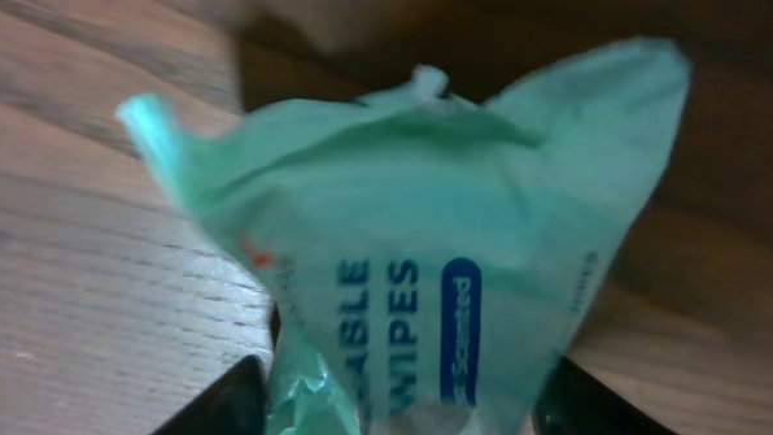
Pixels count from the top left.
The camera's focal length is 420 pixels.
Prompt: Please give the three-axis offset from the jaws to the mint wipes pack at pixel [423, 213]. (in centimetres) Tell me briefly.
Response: Estimate: 0.7 centimeters right, 4.4 centimeters up and 0.4 centimeters back.

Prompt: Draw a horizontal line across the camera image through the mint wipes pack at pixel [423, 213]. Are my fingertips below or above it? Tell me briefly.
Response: The fingertips appear below the mint wipes pack at pixel [423, 213] in the camera image.

